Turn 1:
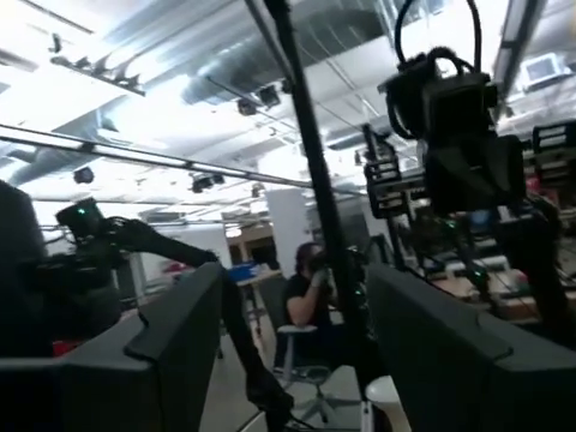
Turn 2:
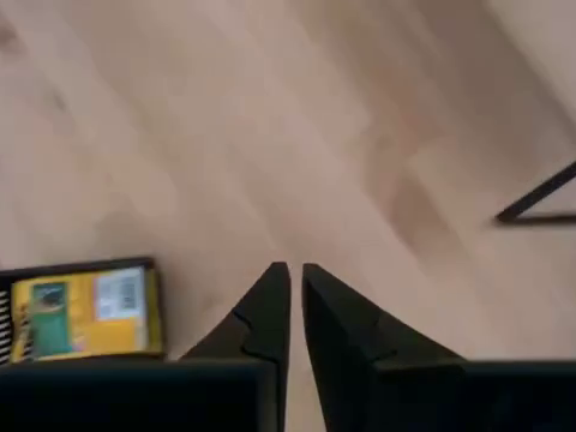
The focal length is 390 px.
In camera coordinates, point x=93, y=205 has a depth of 1.2 ft.
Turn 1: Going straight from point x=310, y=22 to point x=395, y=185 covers 8.4 ft.
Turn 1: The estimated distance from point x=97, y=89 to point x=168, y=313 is 10.4 ft.
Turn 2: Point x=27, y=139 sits 1.2 ft from the camera.
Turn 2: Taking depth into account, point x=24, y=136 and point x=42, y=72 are 0.2 ft apart.
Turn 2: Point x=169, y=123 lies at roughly 1.2 ft from the camera.
